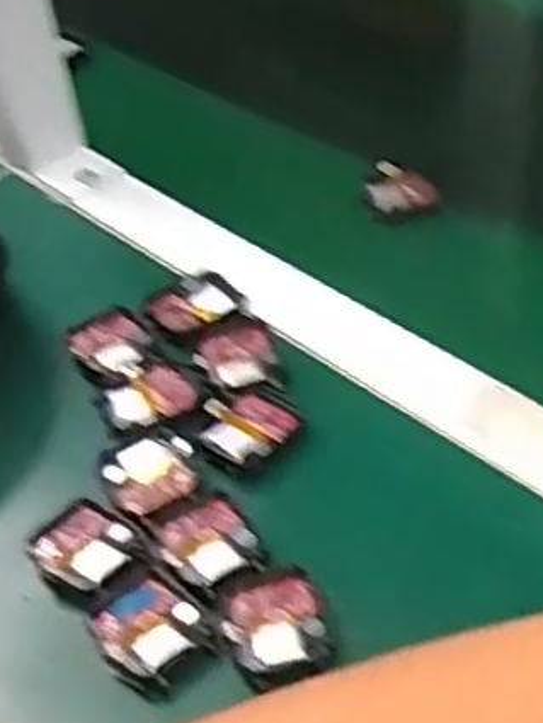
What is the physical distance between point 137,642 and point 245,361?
15.6 centimetres

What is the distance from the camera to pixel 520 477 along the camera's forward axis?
47.9 cm

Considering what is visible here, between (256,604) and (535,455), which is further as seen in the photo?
(535,455)

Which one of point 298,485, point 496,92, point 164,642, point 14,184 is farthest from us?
point 496,92

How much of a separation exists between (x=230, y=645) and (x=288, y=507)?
6.8 centimetres

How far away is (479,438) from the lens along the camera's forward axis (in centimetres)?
49.0

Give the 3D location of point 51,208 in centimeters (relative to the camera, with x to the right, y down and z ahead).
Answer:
(-13.0, -9.1, 68.1)

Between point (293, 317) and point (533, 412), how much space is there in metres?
0.126

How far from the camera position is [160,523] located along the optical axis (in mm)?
464

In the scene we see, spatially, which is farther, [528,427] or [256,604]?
[528,427]

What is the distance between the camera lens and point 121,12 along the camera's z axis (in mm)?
1037

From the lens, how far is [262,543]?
1.477ft

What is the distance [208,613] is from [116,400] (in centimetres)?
12.9

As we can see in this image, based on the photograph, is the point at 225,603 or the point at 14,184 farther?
the point at 14,184

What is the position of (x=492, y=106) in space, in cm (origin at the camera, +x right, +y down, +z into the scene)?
(19.6, -22.6, 100.4)

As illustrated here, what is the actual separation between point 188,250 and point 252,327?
84 millimetres

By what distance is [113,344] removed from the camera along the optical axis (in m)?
0.544

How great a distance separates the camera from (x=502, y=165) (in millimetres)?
1022

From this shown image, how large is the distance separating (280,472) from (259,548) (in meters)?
0.042

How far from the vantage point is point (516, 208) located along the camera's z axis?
1.034 m

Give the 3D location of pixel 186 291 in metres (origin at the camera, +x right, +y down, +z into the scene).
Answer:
(-0.042, -0.035, 0.568)

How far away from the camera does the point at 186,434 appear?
0.495 meters

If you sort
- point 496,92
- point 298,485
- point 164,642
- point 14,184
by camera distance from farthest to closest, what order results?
point 496,92
point 14,184
point 298,485
point 164,642
